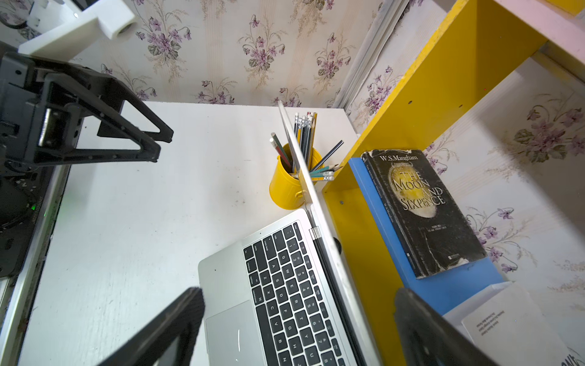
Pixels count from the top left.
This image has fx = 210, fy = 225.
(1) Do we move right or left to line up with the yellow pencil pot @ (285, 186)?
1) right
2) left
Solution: 2
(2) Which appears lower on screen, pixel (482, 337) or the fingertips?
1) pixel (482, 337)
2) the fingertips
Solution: 1
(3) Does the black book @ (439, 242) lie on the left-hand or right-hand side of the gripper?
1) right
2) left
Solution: 1
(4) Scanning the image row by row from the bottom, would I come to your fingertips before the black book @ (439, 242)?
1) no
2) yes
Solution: 2
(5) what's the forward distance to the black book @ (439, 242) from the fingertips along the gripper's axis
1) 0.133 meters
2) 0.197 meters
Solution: 2
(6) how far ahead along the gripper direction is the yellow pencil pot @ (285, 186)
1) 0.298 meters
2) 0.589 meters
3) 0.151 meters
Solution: 1
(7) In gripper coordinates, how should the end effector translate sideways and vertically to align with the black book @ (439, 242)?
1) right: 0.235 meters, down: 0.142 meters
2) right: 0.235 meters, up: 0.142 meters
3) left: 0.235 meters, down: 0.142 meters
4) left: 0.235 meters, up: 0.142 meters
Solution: 1
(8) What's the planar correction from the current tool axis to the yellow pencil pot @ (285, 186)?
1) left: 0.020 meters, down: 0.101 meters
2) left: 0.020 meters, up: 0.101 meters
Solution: 1
